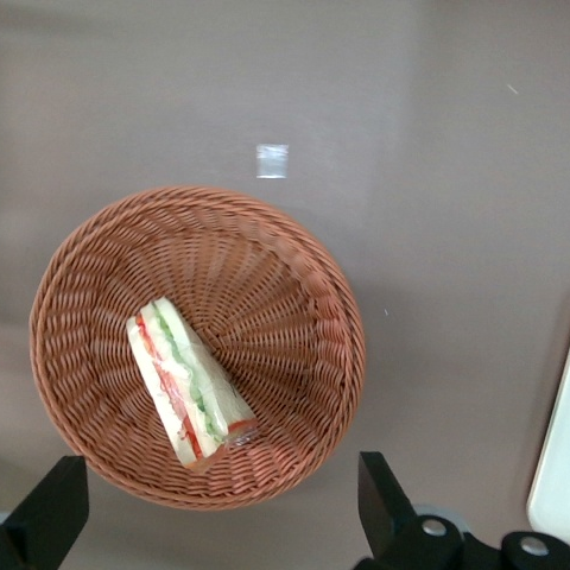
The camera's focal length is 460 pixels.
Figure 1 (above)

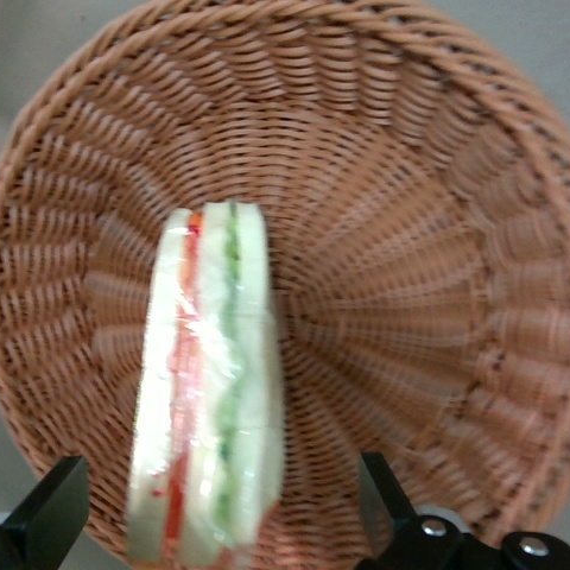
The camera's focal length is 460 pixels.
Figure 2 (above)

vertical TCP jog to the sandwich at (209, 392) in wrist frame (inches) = up: 0.5
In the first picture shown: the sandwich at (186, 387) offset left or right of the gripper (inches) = left: 1.6
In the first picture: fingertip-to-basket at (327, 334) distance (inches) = 10.5
